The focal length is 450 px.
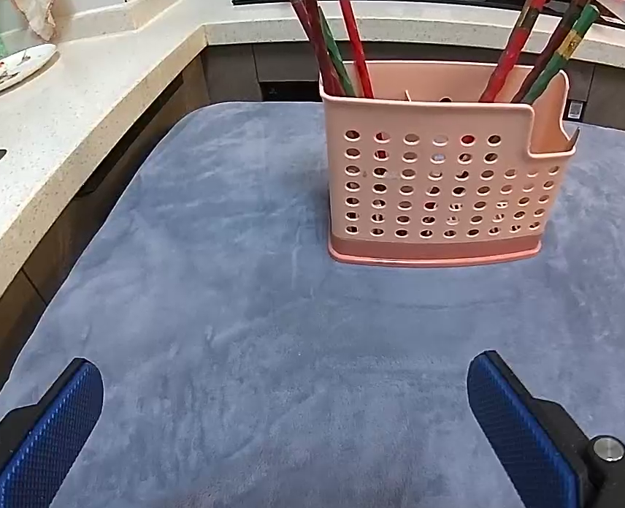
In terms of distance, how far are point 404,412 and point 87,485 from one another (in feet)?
0.69

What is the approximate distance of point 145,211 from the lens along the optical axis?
0.42m

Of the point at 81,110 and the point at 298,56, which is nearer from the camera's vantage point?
the point at 81,110

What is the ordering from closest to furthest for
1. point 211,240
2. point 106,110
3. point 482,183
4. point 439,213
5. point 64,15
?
point 482,183 < point 439,213 < point 211,240 < point 106,110 < point 64,15

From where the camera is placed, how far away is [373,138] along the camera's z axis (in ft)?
0.91

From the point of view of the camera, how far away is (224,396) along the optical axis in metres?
0.28

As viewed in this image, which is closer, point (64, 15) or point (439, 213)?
point (439, 213)

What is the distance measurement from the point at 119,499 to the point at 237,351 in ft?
0.43

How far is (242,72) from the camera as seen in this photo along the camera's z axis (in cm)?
73.1

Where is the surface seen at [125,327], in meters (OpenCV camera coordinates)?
(-0.143, 0.059, 0.324)

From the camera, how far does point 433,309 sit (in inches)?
12.78

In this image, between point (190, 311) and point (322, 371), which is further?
point (190, 311)

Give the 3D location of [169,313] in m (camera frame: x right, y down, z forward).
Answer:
(-0.109, 0.047, 0.333)

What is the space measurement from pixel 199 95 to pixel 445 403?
2.119 ft

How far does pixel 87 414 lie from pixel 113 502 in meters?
0.19

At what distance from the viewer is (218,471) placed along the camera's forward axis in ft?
0.81

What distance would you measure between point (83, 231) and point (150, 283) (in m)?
0.16

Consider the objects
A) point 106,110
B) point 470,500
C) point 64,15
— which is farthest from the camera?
point 64,15

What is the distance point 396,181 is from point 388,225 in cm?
4.2

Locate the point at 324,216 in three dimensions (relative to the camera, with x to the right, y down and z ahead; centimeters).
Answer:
(1.1, -3.3, 39.9)

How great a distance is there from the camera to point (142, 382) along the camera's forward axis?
29.1 centimetres

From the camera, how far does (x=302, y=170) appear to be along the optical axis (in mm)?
446

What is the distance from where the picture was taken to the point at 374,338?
312 mm
